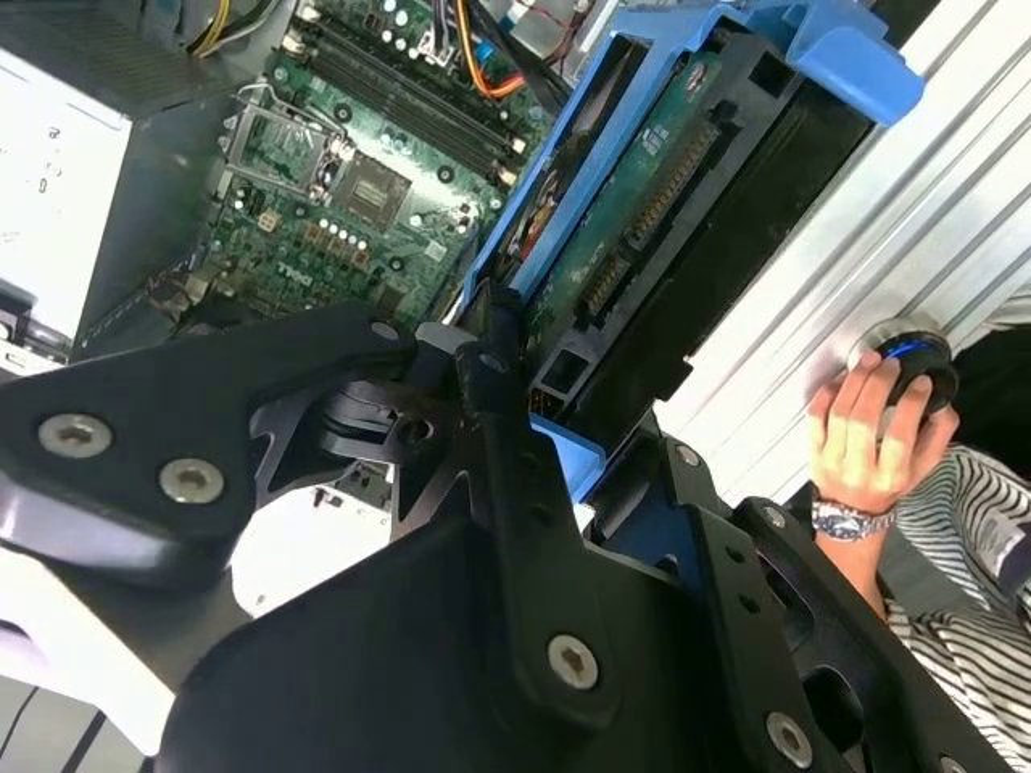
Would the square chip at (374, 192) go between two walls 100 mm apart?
Yes.
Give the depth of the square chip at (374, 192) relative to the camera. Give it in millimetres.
Approximately 436 mm.
